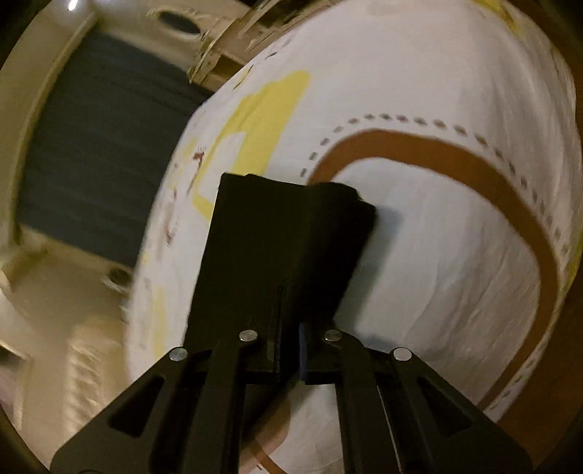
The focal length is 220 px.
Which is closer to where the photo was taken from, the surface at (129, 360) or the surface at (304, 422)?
I'd say the surface at (304, 422).
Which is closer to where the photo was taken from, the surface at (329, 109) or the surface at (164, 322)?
I'd say the surface at (329, 109).
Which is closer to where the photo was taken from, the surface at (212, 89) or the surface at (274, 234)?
I'd say the surface at (274, 234).
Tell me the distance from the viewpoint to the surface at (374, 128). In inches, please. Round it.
The surface at (374, 128) sits about 4 inches away.
